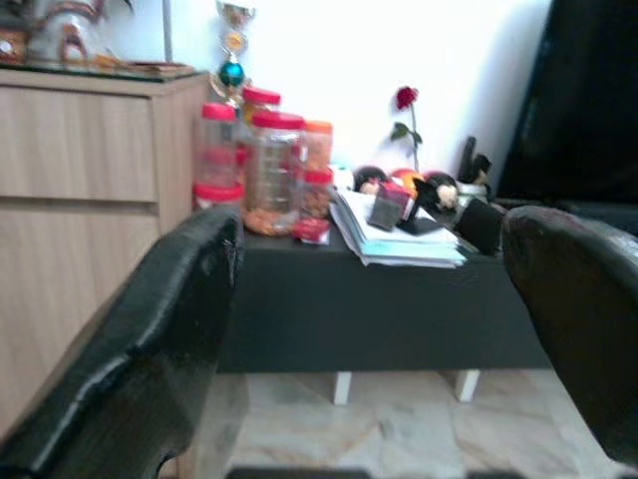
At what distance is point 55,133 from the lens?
0.554 metres

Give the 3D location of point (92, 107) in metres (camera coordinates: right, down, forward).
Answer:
(-0.308, -0.172, 0.547)

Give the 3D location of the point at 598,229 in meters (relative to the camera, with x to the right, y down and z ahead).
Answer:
(0.052, -0.001, 0.075)

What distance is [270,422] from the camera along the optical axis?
1103mm

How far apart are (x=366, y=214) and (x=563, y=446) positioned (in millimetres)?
878

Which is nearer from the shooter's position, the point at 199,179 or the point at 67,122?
the point at 67,122

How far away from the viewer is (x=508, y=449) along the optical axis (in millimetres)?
1095

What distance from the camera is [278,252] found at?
85.2 centimetres

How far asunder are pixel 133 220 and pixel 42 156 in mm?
145

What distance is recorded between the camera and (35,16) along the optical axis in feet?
2.397

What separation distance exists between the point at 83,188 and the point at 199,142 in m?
0.280

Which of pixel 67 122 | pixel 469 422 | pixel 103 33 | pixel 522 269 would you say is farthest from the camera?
pixel 469 422

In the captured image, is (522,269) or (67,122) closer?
(522,269)

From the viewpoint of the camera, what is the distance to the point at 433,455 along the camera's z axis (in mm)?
1061

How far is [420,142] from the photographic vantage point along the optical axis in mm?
1198

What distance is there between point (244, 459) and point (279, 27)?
1097mm

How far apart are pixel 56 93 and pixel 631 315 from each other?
2.132 feet

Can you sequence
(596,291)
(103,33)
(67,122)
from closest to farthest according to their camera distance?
(596,291) < (67,122) < (103,33)

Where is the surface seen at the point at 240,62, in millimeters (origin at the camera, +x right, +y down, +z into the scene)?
(-206, -453, 1065)

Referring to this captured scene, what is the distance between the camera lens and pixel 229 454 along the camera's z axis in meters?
1.002

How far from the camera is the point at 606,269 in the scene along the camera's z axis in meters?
0.067

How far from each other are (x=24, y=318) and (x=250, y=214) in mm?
456

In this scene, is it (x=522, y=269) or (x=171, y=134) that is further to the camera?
(x=171, y=134)
